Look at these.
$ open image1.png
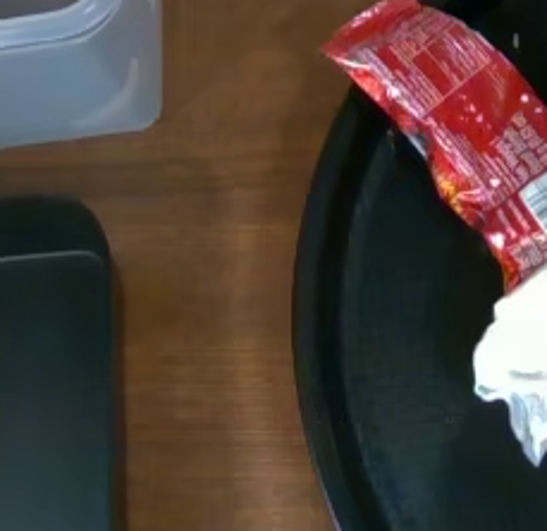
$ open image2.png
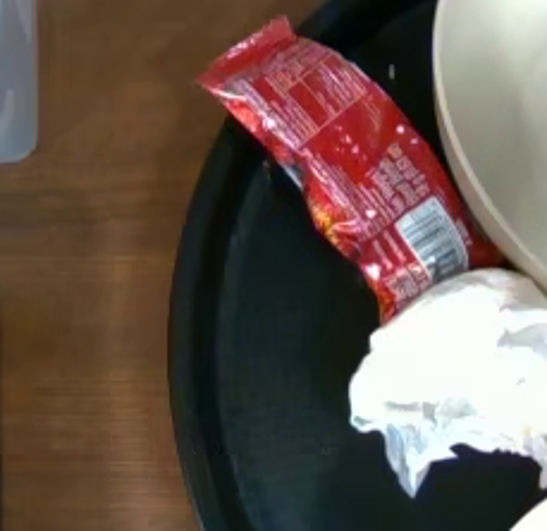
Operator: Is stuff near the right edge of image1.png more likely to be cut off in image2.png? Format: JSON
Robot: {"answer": "no"}
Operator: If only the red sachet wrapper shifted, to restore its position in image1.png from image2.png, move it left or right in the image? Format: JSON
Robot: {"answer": "right"}
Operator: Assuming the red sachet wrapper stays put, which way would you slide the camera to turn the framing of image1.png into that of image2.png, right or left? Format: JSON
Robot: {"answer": "right"}
